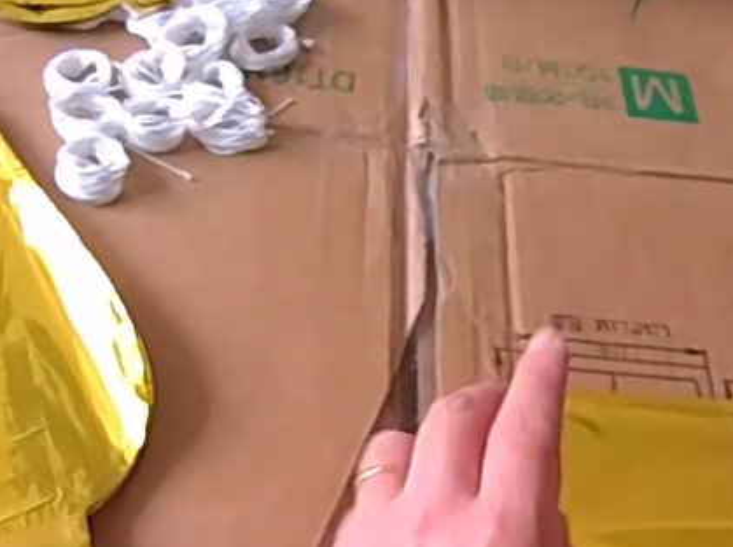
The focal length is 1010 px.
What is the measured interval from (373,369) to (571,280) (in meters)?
0.092

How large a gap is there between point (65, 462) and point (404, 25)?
0.880 ft

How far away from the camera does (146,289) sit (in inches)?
14.92

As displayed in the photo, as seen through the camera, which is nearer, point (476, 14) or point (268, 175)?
point (268, 175)

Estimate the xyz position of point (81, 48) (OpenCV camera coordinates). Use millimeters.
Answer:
(-126, -100, 438)

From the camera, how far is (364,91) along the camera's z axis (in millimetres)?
458

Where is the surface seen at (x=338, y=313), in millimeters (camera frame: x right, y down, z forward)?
(-11, 15, 387)

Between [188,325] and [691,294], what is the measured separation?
203 millimetres

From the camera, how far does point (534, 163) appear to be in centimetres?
44.3

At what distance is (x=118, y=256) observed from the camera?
1.271 ft

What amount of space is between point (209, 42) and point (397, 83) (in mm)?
87

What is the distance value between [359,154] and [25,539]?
209 millimetres

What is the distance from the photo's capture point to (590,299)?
0.409 m

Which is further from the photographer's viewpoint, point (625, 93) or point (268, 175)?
point (625, 93)

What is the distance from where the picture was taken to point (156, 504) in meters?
0.337

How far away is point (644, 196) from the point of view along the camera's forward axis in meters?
0.440

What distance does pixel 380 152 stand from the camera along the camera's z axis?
437 millimetres

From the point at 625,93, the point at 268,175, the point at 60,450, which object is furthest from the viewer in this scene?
the point at 625,93

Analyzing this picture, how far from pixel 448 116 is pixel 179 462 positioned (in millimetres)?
201

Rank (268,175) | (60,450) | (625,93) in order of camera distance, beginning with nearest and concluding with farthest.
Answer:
(60,450)
(268,175)
(625,93)

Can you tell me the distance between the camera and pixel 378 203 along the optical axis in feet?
1.377

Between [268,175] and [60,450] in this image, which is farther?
[268,175]

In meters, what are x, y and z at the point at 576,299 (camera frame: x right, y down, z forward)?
(0.082, 0.010, 0.408)
